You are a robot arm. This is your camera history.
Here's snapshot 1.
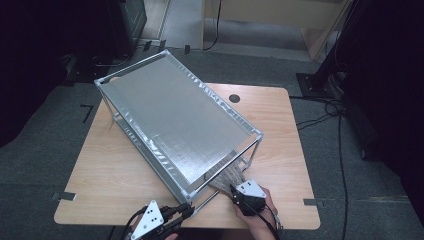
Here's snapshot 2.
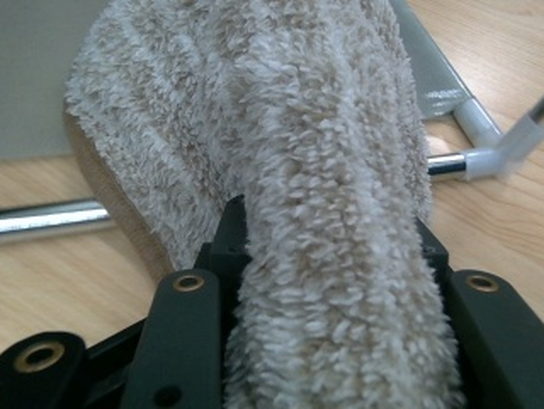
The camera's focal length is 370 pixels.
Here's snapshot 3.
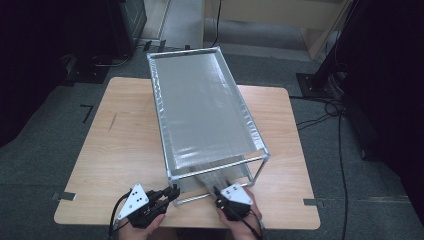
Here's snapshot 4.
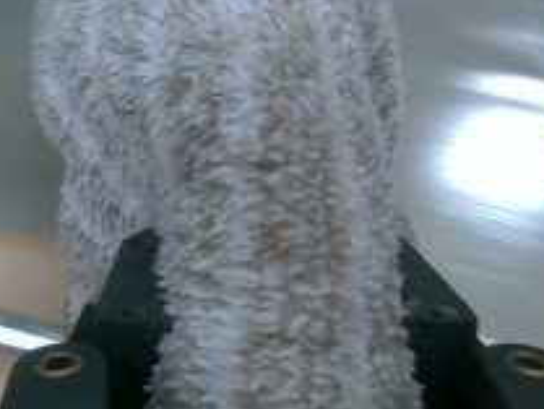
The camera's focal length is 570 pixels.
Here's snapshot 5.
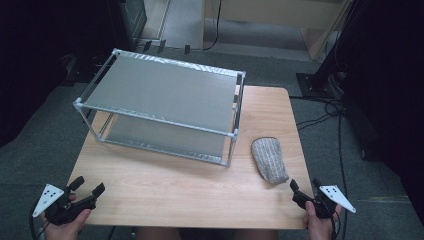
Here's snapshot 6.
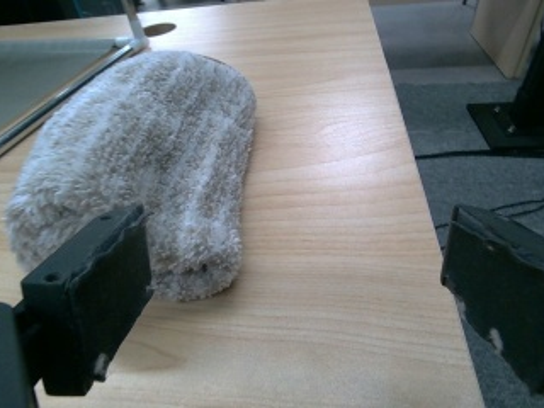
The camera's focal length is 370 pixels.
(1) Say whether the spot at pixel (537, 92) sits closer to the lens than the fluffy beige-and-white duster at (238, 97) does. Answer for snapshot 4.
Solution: No.
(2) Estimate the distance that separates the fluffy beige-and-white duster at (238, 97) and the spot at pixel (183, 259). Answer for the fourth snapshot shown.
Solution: About 27 mm.
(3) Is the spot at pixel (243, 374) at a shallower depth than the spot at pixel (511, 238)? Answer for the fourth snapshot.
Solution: Yes.
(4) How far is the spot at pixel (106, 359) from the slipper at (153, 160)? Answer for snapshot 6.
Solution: About 101 mm.
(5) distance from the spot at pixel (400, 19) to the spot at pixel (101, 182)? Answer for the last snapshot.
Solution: About 2639 mm.
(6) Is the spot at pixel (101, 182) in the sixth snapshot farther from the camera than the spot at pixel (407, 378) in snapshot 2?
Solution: Yes.
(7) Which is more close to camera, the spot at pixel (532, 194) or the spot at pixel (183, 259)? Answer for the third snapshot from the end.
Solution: The spot at pixel (183, 259).
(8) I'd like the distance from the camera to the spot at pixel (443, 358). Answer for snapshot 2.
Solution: About 62 mm.
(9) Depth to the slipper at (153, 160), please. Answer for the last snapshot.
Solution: About 158 mm.
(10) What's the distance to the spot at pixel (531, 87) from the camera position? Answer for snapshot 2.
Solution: About 184 mm.
